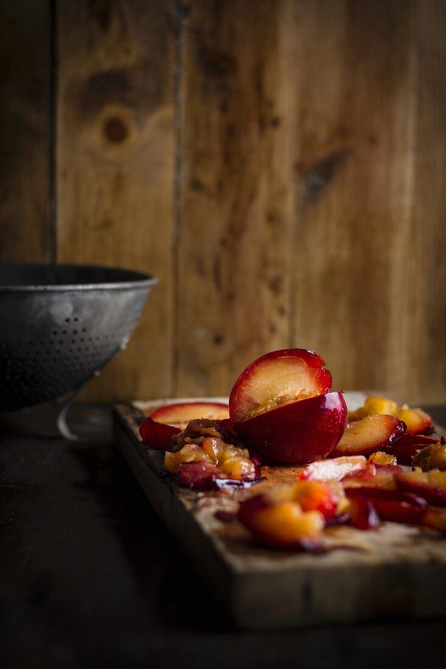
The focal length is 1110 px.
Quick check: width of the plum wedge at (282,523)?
About 2.1cm

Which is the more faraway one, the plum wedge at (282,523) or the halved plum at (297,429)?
The halved plum

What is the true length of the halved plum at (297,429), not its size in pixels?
About 5.1cm

